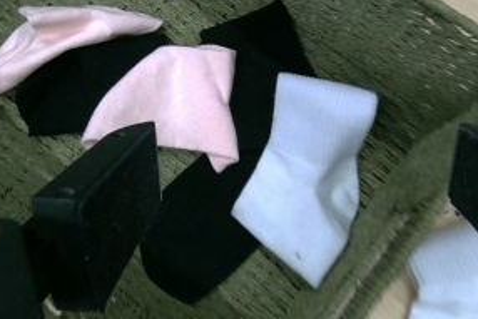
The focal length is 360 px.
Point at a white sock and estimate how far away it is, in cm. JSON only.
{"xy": [294, 207], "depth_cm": 24.9}
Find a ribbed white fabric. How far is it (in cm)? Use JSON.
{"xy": [470, 284], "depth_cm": 26.6}
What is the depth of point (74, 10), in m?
0.26
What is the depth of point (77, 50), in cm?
27.7
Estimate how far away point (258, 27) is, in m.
0.29
